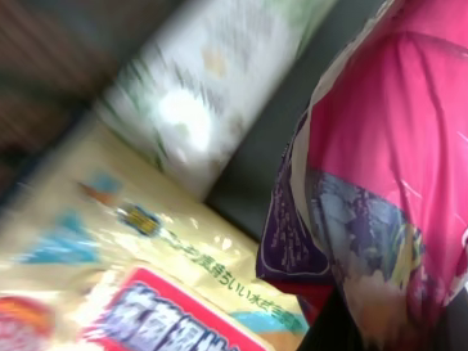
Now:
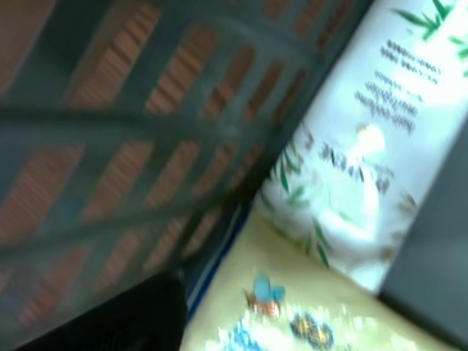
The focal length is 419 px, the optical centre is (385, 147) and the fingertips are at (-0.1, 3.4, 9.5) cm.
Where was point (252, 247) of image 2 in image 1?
[94, 149]
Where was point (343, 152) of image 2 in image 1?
[190, 75]
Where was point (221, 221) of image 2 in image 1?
[56, 117]
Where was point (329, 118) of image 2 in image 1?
[179, 42]
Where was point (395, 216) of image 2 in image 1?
[226, 135]
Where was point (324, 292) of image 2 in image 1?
[156, 191]
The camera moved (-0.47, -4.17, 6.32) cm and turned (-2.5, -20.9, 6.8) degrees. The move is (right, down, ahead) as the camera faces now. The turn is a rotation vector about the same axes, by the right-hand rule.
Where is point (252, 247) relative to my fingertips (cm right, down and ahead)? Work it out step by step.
Same point in image 1: (94, 149)
Lens distortion: small
With the camera's turn undone = (94, 149) rotated by (2.5, 20.9, -6.8) degrees = (282, 153)
Parallax in y = 153 - 247 = -94 px
Pixels from centre = 153 - 147 = 6 px
Depth = (focal length * move down - pixels from centre * move ahead) / parallax = (419 * (-4.17) - 6 * 6.32) / (-94) = (-1747.23 - 37.92) / (-94) = -1785.15 / (-94) = 19.0 cm
Right of the camera = (x - centre x) * depth / focal length = (252 - 385) * 19.0 / 419 = -6.0 cm
Down from the camera = (y - centre y) * depth / focal length = (247 - 147) * 19.0 / 419 = 4.5 cm
Offset = (right, down, depth) - fingertips = (-6.0, 4.5, 19.0) - (-0.1, 3.4, 9.5) = (-5.9, 1.1, 9.5) cm
Between the fingers? no
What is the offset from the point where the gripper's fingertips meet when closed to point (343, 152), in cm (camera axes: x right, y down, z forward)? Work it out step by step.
Same point in image 1: (190, 75)
Lens distortion: small
With the camera's turn undone = (190, 75) rotated by (2.5, 20.9, -6.8) degrees = (347, 77)
Parallax in y = 77 - 152 = -75 px
Pixels from centre = 77 - 147 = -70 px
Depth = (focal length * move down - pixels from centre * move ahead) / parallax = (419 * (-4.17) - (-70) * 6.32) / (-75) = (-1747.23 - (-442.4)) / (-75) = -1304.83 / (-75) = 17.4 cm
Right of the camera = (x - centre x) * depth / focal length = (343 - 385) * 17.4 / 419 = -1.7 cm
Down from the camera = (y - centre y) * depth / focal length = (152 - 147) * 17.4 / 419 = 0.2 cm
Offset = (right, down, depth) - fingertips = (-1.7, 0.2, 17.4) - (-0.1, 3.4, 9.5) = (-1.6, -3.2, 7.9) cm
Between the fingers? no
